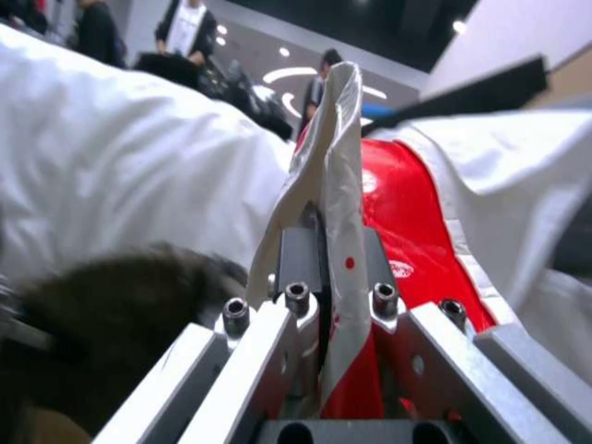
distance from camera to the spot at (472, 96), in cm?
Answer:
Its depth is about 30.4 cm.
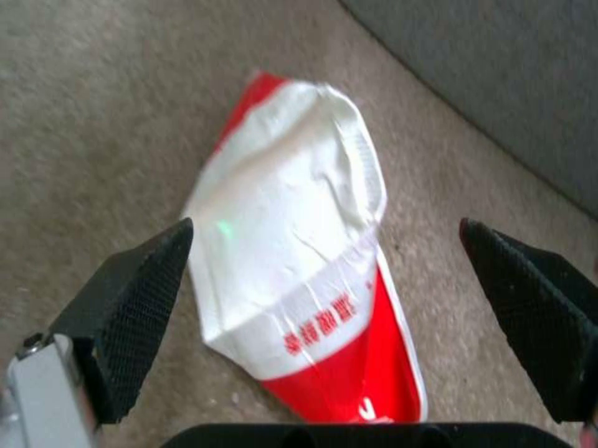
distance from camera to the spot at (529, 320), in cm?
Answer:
Its depth is about 8.9 cm.
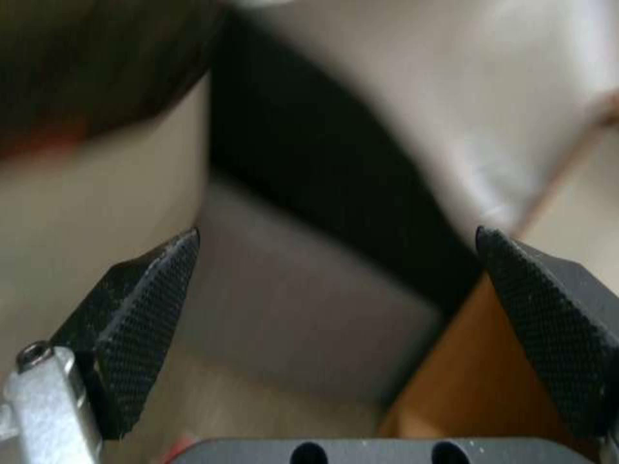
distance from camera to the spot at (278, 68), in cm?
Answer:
Its depth is about 31.9 cm.
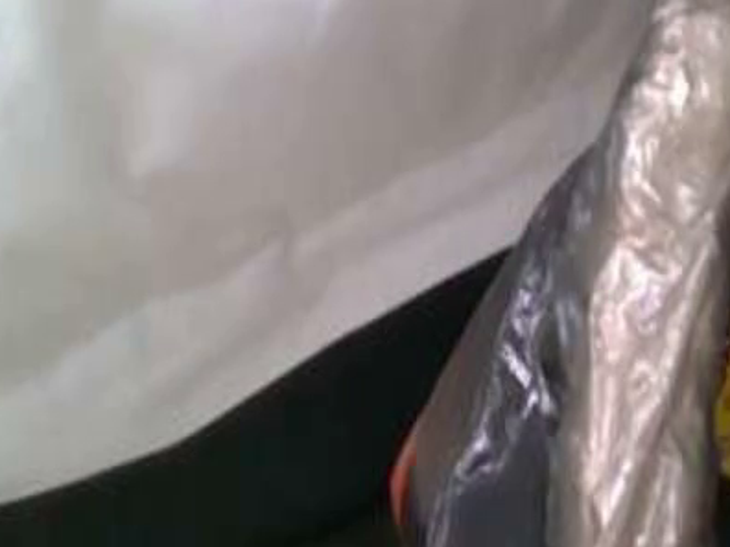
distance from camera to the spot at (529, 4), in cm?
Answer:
Its depth is about 18.4 cm.
